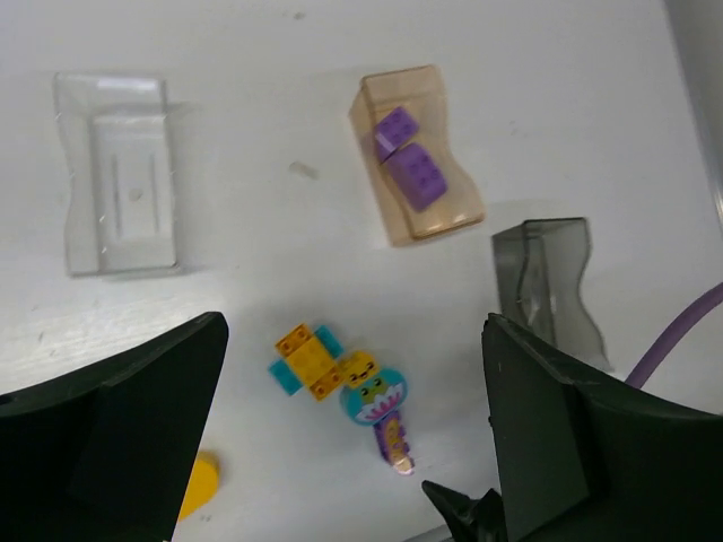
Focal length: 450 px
Is the 1.4 cm opening of the gripper too small for the purple lego at (392, 132)? Answer in JSON. -> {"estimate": true}
Tell me whether the purple lego at (392, 132) needs to go down or up in the image to reach the teal-blue lego at (279, 369). Answer in JSON. -> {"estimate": "down"}
Horizontal position check: is the teal-blue lego at (279, 369) right or left of the purple lego at (392, 132) in the image? Answer in JSON. -> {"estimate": "left"}
